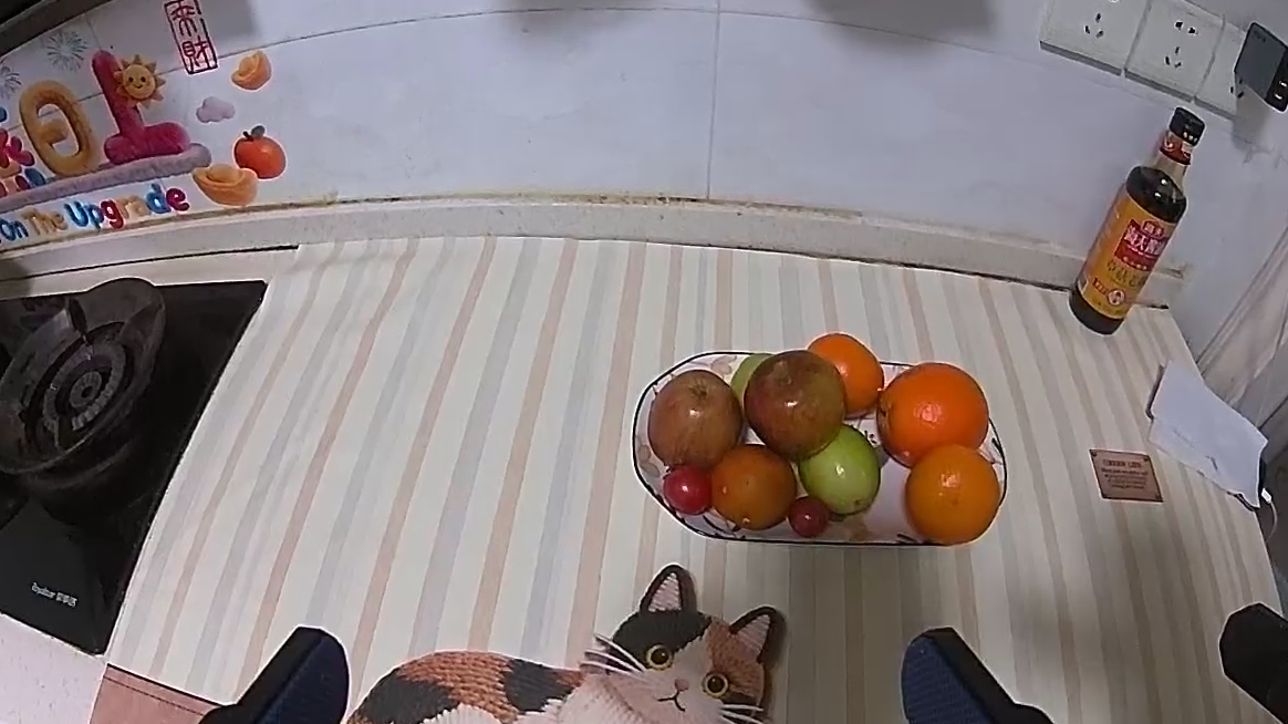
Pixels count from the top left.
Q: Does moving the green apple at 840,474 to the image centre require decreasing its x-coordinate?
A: Yes
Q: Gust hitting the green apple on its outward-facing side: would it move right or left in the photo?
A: Left
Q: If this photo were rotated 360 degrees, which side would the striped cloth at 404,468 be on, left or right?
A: Left
